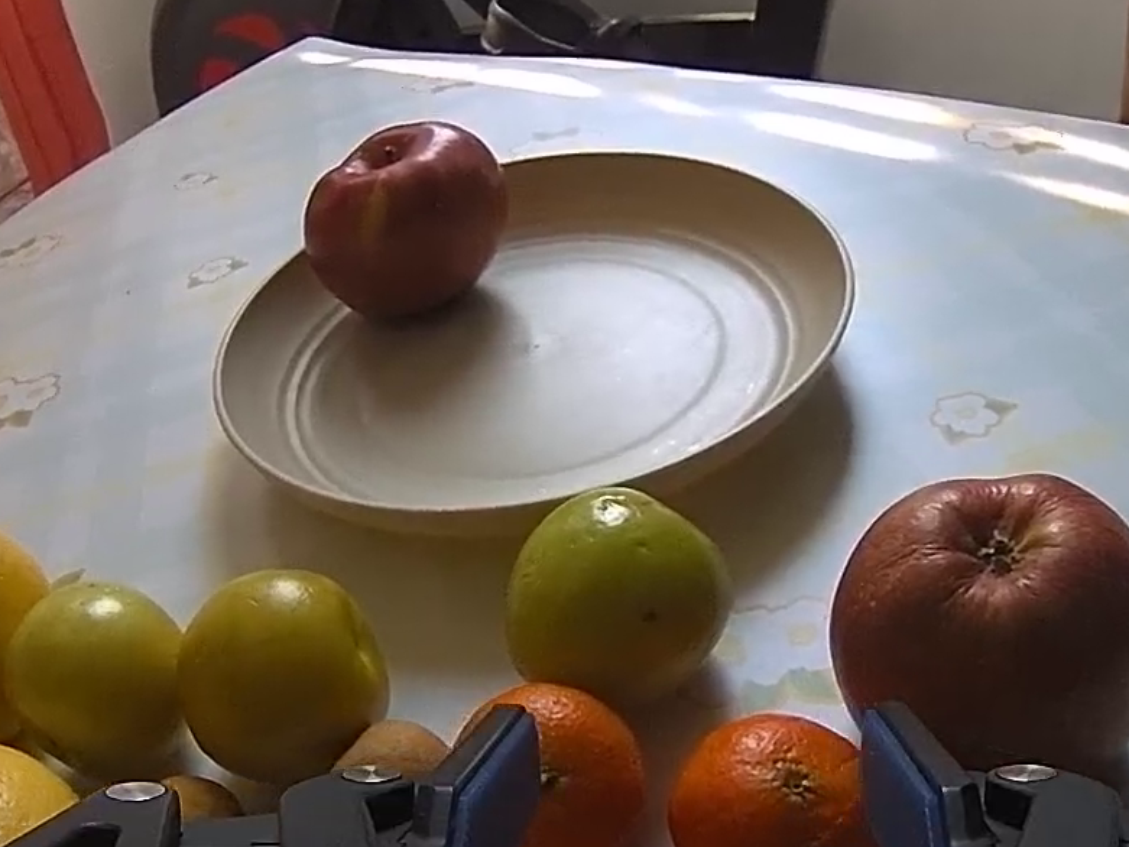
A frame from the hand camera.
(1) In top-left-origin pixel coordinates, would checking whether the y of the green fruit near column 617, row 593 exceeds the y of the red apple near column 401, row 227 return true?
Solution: Yes.
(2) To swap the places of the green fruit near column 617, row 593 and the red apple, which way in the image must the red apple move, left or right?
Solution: Right.
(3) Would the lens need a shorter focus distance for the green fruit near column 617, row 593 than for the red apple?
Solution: Yes.
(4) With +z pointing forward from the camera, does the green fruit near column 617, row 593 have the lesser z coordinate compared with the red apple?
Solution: Yes.
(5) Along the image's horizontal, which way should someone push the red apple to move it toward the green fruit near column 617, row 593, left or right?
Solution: Right.
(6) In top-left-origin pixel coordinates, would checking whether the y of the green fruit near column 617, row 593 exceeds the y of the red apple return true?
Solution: Yes.
